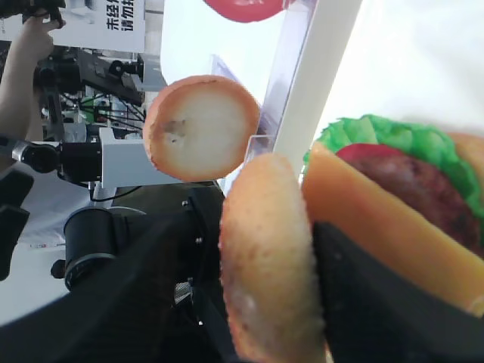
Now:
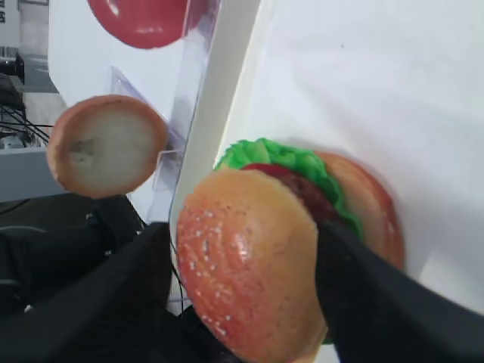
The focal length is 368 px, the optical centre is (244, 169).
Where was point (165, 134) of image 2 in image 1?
[257, 118]
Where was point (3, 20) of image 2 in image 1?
[131, 29]
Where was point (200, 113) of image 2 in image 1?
[296, 90]
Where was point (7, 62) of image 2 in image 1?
[130, 62]
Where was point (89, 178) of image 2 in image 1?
[181, 159]
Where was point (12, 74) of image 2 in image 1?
[133, 73]
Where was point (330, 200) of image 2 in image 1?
[460, 191]
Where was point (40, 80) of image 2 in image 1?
[155, 79]
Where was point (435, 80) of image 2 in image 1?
out of view
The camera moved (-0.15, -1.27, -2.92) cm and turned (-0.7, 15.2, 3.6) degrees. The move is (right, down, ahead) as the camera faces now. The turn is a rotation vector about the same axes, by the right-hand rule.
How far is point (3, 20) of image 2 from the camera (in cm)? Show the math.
In image 1: (131, 29)
Lens distortion: small
With the camera's turn undone = (131, 29) rotated by (0.7, -15.2, -3.6) degrees = (0, 16)
Shift in y = 16 − 20 = -4 px, too small to triangulate
Estimated depth ≈ 220.6 cm
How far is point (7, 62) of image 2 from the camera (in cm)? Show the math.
In image 1: (130, 62)
Lens distortion: small
With the camera's turn undone = (130, 62) rotated by (0.7, -15.2, -3.6) degrees = (2, 54)
Shift in y = 54 − 62 = -8 px, too small to triangulate
Estimated depth ≈ 105.2 cm
